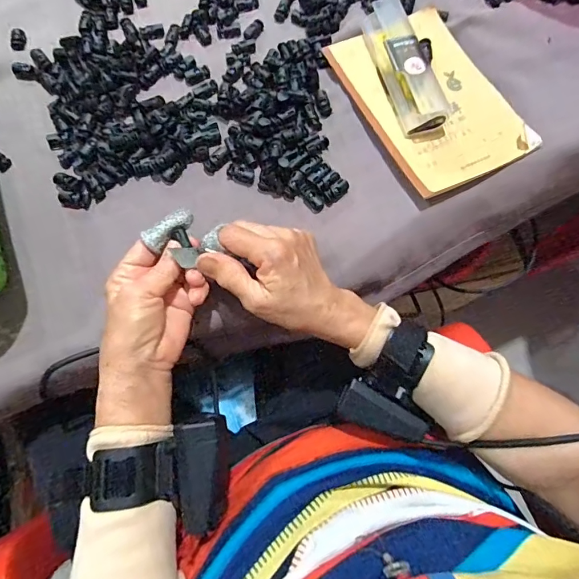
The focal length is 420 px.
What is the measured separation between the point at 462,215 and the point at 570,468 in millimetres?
239

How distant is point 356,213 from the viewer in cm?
41.0

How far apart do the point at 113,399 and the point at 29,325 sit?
125 mm

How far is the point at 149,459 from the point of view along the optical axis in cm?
30.1

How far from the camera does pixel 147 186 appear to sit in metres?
0.398

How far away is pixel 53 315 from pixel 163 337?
11.5 cm

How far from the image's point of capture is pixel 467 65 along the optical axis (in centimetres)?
43.0

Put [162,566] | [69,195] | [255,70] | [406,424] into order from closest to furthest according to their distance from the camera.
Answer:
[162,566] → [406,424] → [69,195] → [255,70]

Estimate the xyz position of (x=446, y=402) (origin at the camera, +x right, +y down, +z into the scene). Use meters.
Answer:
(0.122, 0.085, 0.337)

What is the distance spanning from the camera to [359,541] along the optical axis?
0.895ft

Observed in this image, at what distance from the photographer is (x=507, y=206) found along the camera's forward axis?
0.438 metres

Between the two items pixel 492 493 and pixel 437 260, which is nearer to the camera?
pixel 492 493

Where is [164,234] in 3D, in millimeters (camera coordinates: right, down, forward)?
(-102, -46, 339)

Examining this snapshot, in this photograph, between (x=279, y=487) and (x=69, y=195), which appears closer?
(x=279, y=487)

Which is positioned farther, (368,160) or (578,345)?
(578,345)

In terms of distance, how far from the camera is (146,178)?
15.66 inches

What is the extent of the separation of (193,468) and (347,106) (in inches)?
14.33

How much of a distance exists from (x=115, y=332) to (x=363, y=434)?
0.211 metres

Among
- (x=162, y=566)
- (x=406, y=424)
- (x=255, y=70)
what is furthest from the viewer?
(x=255, y=70)

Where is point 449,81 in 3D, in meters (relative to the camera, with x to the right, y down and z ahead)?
(0.175, -0.229, 0.431)

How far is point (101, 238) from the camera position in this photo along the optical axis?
0.387 meters

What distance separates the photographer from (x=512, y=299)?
98.3 cm

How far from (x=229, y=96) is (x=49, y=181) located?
19.4 centimetres
